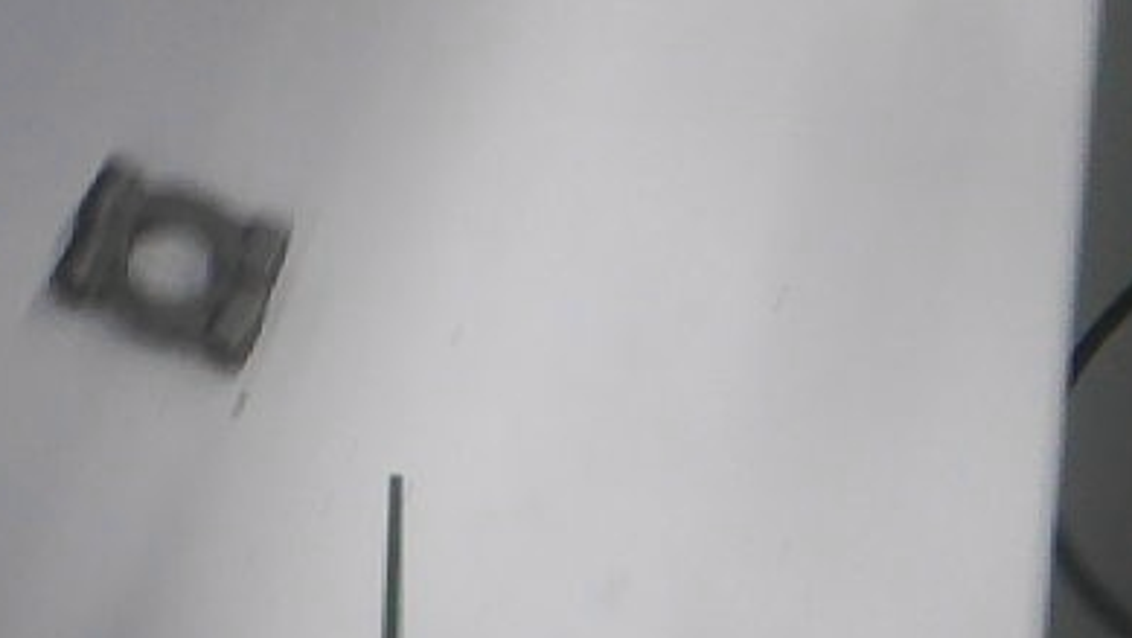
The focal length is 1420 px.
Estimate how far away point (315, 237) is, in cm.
38.9
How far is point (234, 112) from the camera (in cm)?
40.4
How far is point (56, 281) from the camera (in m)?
0.361
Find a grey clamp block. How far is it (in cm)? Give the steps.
Pixel: (216, 316)
Endpoints: (78, 225), (268, 299)
Size in the image = sqrt((268 - 78)^2 + (299 - 225)^2) = 204 px
Actual size ≈ 5.3 cm
Distance = focal length * actual size / size in the image = 1420 * 5.3 / 204 = 36.9 cm
